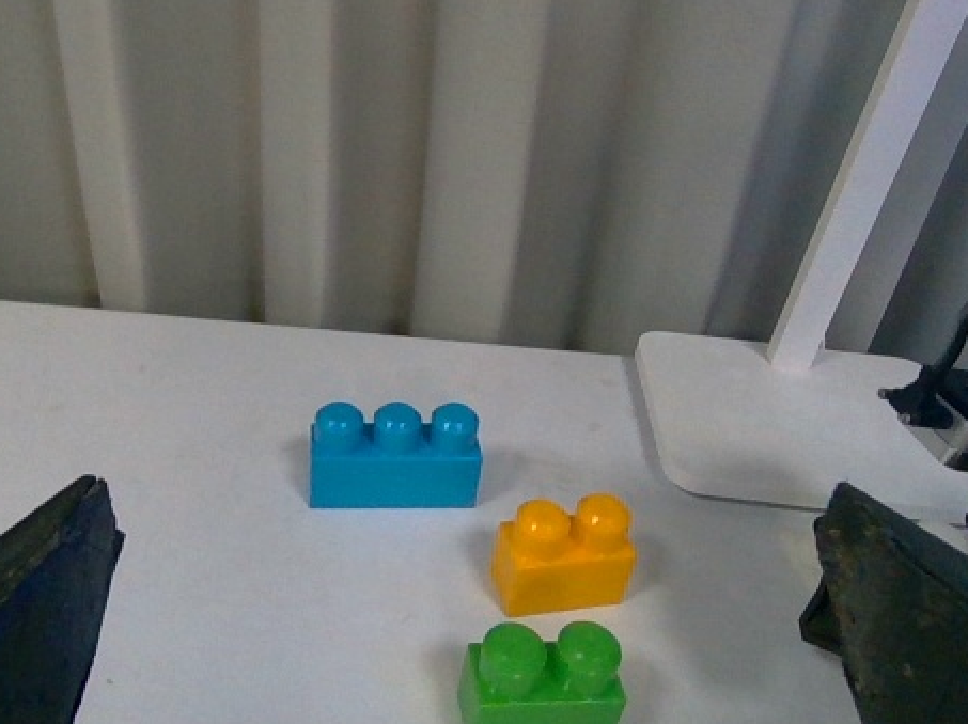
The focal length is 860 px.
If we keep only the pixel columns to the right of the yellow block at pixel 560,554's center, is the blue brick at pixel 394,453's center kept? no
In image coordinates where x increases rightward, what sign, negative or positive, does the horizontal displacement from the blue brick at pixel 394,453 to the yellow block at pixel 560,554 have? positive
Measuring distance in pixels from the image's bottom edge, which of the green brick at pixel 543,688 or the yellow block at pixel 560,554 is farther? the yellow block
